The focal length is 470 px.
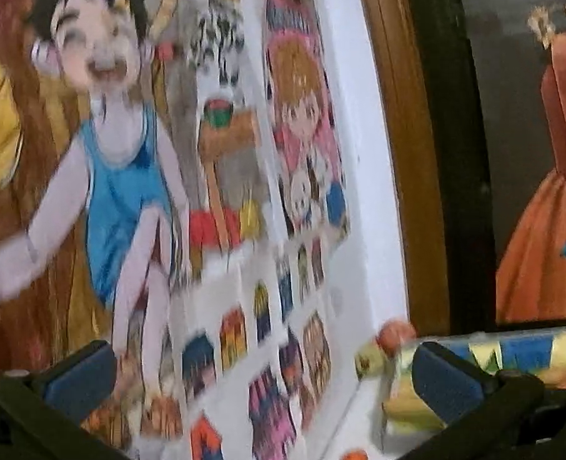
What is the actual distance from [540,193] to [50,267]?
0.97 meters

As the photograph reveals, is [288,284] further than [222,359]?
Yes

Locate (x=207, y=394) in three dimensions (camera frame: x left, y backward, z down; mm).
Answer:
(59, -346, 130)

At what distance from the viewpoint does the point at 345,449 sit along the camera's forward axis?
22.02 inches

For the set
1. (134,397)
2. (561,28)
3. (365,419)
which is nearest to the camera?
(134,397)

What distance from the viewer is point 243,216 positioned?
0.42 m

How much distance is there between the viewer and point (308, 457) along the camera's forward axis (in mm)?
490

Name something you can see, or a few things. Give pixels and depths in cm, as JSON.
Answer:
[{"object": "small orange fruit", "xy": [354, 458], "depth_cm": 50.9}, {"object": "patterned box", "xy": [510, 352], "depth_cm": 68.8}]

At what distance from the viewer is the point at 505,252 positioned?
958 millimetres

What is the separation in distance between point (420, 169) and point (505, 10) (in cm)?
44.5

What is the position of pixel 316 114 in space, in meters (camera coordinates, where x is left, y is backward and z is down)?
(-0.048, -0.637, -0.163)

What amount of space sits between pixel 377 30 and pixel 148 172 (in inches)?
23.15

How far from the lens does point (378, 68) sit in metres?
0.75

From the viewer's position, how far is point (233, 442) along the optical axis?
375 millimetres

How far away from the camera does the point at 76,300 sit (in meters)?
0.24

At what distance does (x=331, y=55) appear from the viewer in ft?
2.43

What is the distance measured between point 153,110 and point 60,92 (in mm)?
90

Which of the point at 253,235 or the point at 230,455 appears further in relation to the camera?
the point at 253,235
